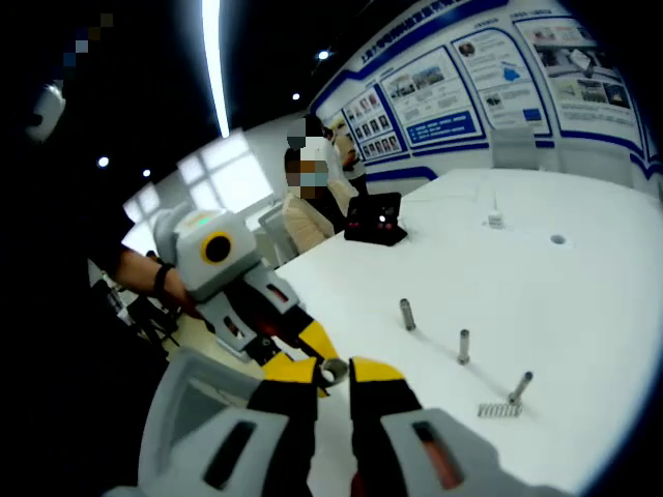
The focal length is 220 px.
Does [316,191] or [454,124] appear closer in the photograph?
[316,191]

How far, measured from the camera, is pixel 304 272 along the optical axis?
2.106 ft

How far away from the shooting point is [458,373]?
20.7 centimetres

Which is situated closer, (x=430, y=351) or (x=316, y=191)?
(x=430, y=351)

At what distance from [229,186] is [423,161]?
3552 mm

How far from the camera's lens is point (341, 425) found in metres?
0.209

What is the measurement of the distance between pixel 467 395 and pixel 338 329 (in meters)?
0.247

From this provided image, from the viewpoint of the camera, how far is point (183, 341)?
7.238 feet

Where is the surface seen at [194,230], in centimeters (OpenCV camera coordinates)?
(-10.4, -2.0, 13.6)

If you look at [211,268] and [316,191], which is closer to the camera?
[211,268]

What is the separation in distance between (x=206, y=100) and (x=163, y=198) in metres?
2.160

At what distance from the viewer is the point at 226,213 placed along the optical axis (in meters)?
0.150

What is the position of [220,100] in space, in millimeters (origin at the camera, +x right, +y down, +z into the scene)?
(-1463, -1989, 1954)

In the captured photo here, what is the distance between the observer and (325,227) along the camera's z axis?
1005 millimetres

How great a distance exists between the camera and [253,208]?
4104 millimetres

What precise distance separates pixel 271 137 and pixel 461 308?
478.5 centimetres

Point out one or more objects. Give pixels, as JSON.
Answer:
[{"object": "loose spring", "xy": [497, 411]}]

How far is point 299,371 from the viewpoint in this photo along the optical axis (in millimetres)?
86
